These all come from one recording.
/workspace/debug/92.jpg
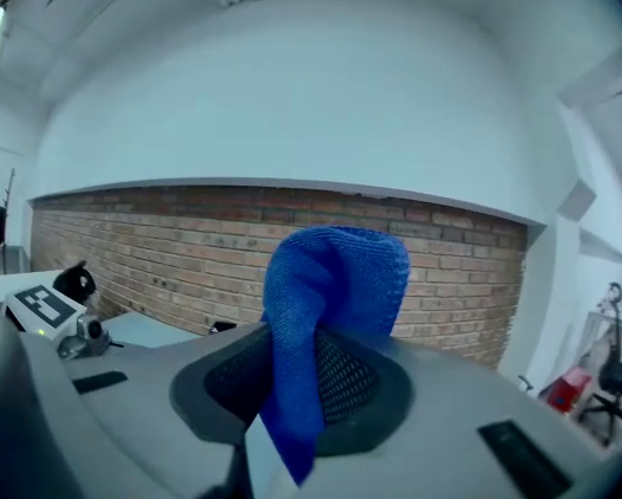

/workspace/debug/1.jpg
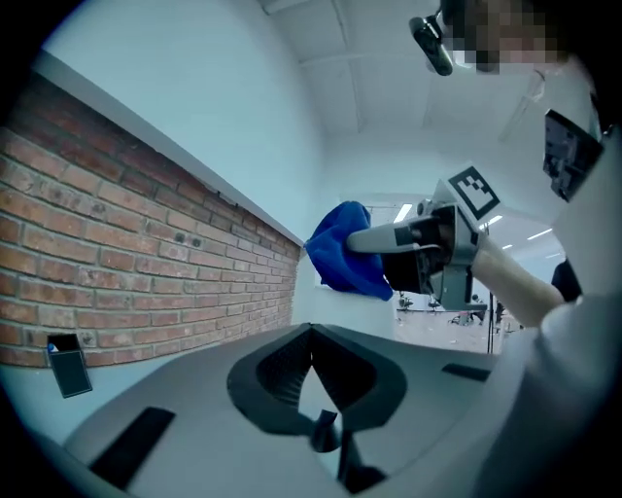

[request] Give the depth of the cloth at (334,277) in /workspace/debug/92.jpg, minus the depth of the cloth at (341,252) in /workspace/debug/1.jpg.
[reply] -0.076 m
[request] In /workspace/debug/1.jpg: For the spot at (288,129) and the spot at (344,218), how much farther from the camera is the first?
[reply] Approx. 0.672 m
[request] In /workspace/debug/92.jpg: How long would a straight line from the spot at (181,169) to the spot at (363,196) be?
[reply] Approx. 0.712 m
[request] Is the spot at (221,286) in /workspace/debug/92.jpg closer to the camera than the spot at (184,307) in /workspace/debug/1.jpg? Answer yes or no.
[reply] No
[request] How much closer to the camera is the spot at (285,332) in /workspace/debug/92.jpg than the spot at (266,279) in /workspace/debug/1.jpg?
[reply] 0.910 m
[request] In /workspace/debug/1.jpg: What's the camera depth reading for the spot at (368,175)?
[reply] Approx. 1.628 m
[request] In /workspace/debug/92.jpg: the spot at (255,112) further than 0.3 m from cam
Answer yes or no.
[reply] Yes
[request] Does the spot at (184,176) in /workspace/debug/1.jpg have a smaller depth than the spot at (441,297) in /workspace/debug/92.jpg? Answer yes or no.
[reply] Yes
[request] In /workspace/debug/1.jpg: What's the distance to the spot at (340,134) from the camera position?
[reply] Approx. 1.843 m
